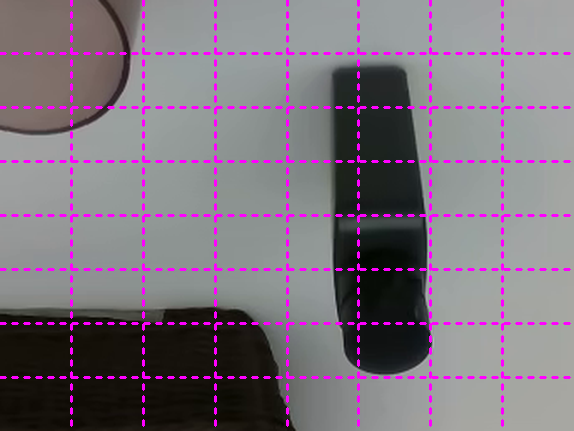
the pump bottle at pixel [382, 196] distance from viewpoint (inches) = 14.1
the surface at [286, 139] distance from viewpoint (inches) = 18.2
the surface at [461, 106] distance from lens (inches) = 17.6
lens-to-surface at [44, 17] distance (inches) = 14.3
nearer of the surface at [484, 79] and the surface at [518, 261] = surface at [484, 79]
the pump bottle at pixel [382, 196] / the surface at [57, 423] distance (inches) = 8.0
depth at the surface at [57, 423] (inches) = 18.5
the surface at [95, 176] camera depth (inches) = 18.8
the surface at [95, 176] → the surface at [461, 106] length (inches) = 6.8
